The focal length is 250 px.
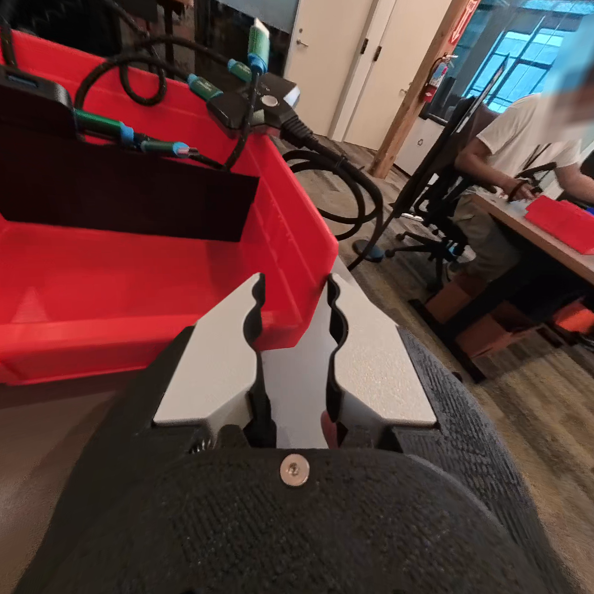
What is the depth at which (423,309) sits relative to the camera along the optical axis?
1.516 m

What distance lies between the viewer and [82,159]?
17.9 cm

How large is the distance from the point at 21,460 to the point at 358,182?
0.288 meters

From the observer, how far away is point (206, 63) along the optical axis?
9.868ft

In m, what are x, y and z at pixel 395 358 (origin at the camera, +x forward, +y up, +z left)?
(0.080, -0.020, -0.032)

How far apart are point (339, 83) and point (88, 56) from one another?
4.474 metres

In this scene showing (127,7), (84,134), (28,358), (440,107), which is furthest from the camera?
(440,107)

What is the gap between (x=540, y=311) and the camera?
1337 millimetres

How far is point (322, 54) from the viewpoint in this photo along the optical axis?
3.254m

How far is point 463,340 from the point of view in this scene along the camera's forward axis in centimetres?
138.0

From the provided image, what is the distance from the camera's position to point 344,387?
7.1 cm

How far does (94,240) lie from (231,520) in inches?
9.92

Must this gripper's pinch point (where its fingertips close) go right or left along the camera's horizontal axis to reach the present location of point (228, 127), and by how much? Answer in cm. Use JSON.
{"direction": "left", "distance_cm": 5.8}

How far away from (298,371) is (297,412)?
31 mm

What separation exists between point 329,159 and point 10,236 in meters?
0.267

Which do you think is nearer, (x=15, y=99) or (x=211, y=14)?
(x=15, y=99)

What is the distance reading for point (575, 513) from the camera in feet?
3.142

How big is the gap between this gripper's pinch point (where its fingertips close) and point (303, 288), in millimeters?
10

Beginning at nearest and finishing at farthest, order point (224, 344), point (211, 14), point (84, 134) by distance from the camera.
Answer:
point (224, 344), point (84, 134), point (211, 14)

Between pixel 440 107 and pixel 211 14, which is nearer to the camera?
pixel 211 14

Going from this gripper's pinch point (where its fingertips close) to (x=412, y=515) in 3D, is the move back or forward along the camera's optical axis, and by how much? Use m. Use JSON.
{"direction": "back", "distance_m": 0.109}

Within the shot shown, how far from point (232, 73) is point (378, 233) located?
0.267 m

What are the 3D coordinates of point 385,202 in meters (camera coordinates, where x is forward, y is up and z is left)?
(2.732, 1.033, -0.972)

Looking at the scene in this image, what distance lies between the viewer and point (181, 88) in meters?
0.261

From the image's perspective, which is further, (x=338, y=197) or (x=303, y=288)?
(x=338, y=197)

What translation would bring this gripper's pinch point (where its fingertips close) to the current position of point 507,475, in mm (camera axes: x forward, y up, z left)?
(-101, -51, -45)

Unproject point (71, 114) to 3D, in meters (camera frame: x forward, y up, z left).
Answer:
(0.158, 0.116, 0.143)
